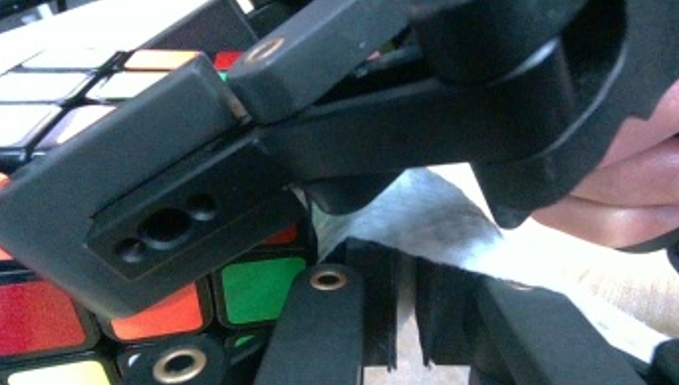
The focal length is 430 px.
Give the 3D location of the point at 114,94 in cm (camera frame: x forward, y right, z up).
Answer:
(6.5, -3.3, 1.5)

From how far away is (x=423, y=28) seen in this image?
2.9 centimetres

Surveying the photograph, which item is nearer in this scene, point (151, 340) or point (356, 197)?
point (356, 197)

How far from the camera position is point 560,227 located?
96 millimetres

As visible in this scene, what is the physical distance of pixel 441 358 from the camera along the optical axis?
92mm

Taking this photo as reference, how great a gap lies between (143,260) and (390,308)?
5.5 centimetres

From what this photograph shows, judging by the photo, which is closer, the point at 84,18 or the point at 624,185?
the point at 624,185

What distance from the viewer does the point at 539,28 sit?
0.028 metres

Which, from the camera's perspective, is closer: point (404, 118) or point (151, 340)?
point (404, 118)

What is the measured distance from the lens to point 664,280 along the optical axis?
207 mm

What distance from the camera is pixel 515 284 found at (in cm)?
8.0

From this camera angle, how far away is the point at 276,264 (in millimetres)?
64

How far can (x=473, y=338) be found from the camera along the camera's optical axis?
0.285 feet

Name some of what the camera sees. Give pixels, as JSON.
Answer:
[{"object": "white wipe", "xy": [435, 221]}]

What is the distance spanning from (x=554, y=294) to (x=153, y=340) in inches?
2.69

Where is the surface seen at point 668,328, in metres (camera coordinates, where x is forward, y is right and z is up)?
(0.189, 0.152, -0.063)

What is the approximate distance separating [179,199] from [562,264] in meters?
0.218

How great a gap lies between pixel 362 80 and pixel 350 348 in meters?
0.043
